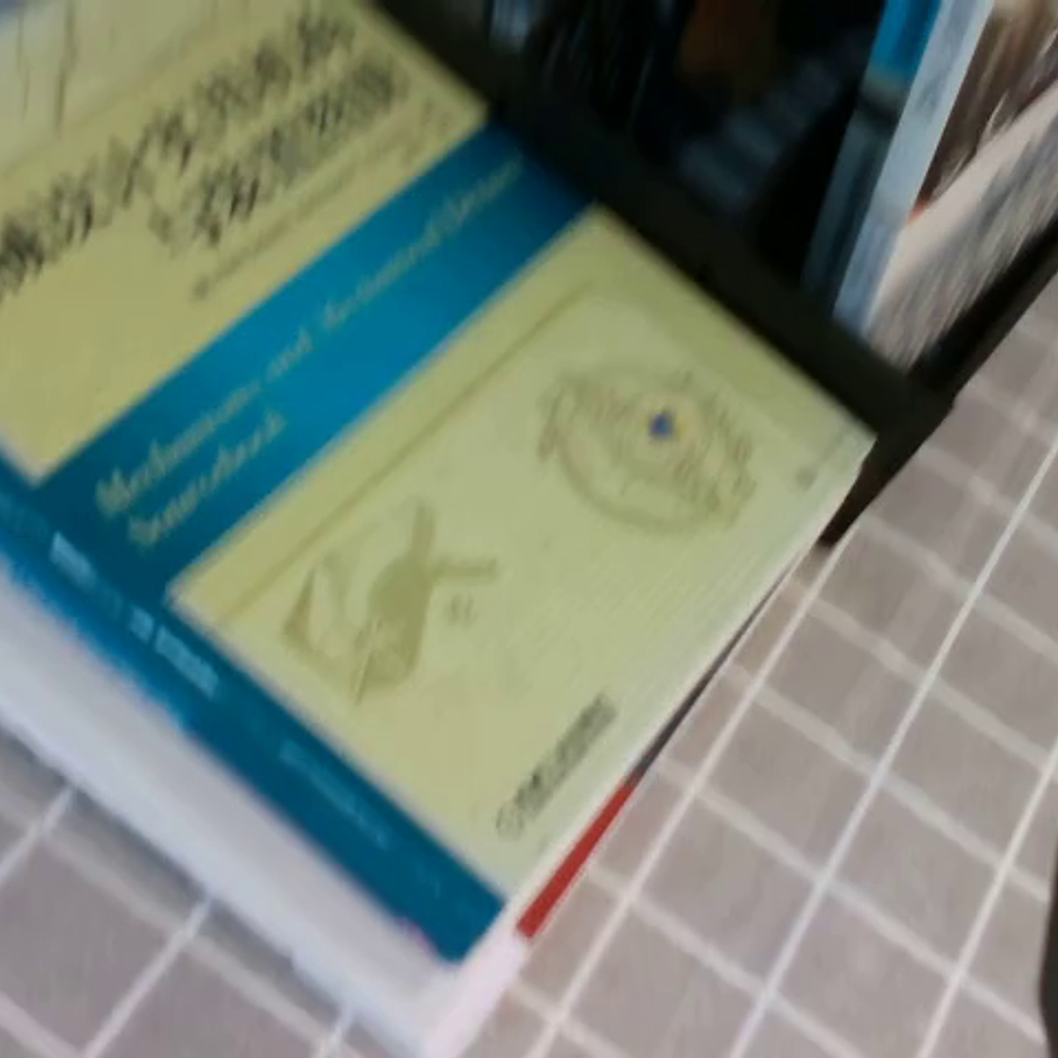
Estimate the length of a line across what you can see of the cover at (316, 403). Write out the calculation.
True size: about 23.5 cm
Endpoints: (27, 154), (670, 708)
Size in pixels = sqrt((670 - 27)^2 + (708 - 154)^2) = 849 px
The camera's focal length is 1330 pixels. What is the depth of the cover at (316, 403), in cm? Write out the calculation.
Distance from the camera = focal length * true size / size in pixels = 1330 * 23.5 / 849 = 36.8 cm
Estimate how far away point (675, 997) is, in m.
0.39
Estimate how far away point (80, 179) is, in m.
0.38
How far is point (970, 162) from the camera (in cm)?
39.4
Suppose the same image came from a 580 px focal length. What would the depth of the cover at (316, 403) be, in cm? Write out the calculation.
Distance from the camera = focal length * true size / size in pixels = 580 * 23.5 / 849 = 16.1 cm
